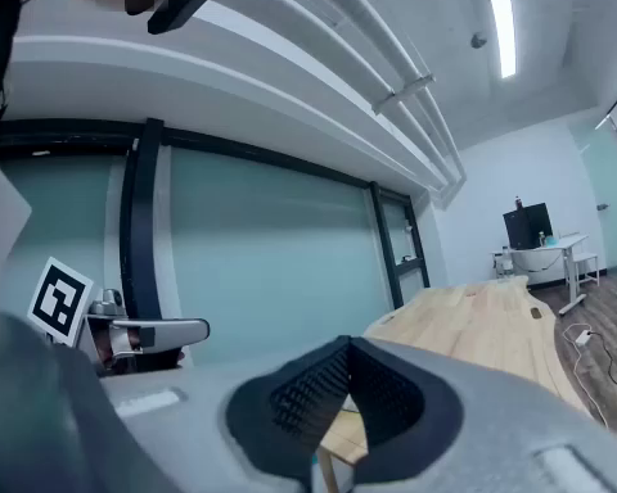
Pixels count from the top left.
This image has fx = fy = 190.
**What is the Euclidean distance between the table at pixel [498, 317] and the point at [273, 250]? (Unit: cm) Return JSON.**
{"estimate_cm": 111.2}

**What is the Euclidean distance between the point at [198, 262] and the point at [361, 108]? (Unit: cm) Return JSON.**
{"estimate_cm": 128.5}

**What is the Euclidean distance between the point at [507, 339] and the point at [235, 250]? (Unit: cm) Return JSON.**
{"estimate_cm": 115.0}

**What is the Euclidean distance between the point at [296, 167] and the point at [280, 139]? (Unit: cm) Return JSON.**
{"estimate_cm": 25.4}

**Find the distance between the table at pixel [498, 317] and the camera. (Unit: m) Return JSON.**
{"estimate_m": 0.517}

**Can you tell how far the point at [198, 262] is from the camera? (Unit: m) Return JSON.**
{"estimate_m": 0.847}

